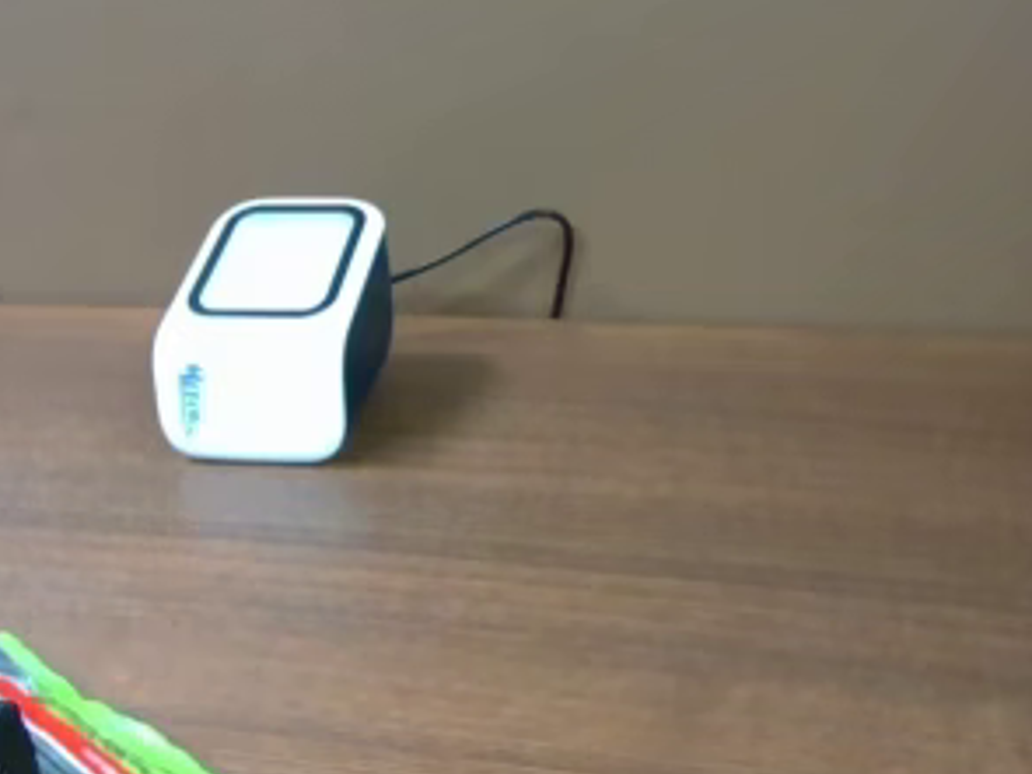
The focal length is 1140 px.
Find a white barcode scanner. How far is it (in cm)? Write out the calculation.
Pixel: (267, 358)
Edges: (159, 329), (390, 329)
Size in the image = 390 - 159 = 231 px
Real size: about 10.3 cm
Distance from the camera = focal length * real size / size in the image = 1140 * 10.3 / 231 = 50.8 cm
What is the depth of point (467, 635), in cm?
40.0
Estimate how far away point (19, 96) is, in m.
0.650
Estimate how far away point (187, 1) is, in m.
0.608
